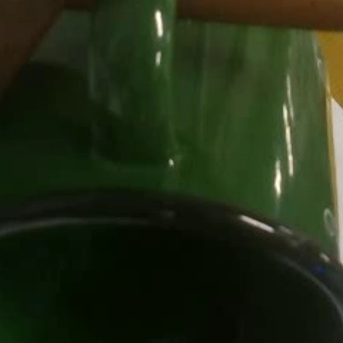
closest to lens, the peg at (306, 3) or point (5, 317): the peg at (306, 3)
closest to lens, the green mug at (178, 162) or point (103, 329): the green mug at (178, 162)
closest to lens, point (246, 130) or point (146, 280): point (246, 130)
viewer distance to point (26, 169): 145 mm
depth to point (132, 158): 139 mm
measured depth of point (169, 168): 140 mm
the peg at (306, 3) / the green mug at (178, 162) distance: 33 mm
